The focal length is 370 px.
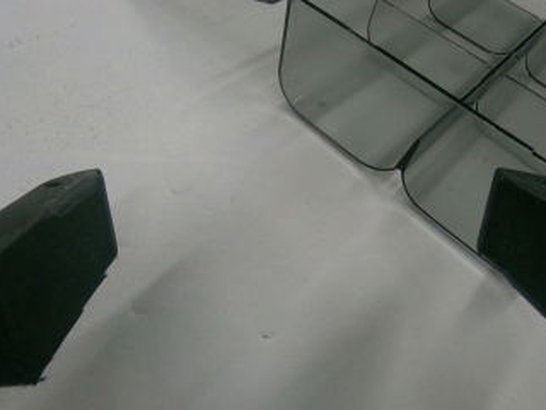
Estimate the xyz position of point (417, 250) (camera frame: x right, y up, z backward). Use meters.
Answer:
(0.049, -0.016, -0.126)

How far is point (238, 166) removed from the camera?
13.4 cm

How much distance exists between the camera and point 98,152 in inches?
5.10

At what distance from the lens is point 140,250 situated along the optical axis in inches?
4.45

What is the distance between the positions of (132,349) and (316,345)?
0.165 feet

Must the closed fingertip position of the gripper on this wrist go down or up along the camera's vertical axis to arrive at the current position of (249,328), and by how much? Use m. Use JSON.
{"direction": "down", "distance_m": 0.040}

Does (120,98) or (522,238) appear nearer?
(522,238)

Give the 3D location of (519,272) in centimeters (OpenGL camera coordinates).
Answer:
(4.5, -1.2, -6.7)

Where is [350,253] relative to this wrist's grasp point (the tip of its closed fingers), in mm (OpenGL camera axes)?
(19, -21, -14)

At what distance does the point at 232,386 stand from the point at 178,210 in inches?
2.20

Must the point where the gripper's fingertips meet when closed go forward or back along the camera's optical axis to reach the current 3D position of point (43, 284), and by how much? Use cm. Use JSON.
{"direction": "back", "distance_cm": 5.1}

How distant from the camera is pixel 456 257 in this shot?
0.127 metres

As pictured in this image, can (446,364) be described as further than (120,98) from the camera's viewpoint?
No

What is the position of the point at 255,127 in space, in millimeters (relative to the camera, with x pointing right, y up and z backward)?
(-7, 30, -146)

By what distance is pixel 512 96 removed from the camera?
0.585 feet

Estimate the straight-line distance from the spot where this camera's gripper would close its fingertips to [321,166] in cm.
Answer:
3.6

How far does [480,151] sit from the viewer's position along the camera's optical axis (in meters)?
0.154

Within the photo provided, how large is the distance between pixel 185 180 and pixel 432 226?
0.089m

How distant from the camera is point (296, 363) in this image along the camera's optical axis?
10.2cm

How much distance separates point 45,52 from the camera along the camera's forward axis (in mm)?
152

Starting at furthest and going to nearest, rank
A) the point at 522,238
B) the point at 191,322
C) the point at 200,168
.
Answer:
the point at 200,168 > the point at 191,322 > the point at 522,238

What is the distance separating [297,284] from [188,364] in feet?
0.126

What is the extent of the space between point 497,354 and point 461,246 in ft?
0.117

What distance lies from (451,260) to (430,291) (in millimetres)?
15

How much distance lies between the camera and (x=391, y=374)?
4.07 inches

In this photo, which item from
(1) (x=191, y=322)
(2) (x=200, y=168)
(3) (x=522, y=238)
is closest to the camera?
(3) (x=522, y=238)

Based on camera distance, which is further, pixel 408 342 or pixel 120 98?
pixel 120 98
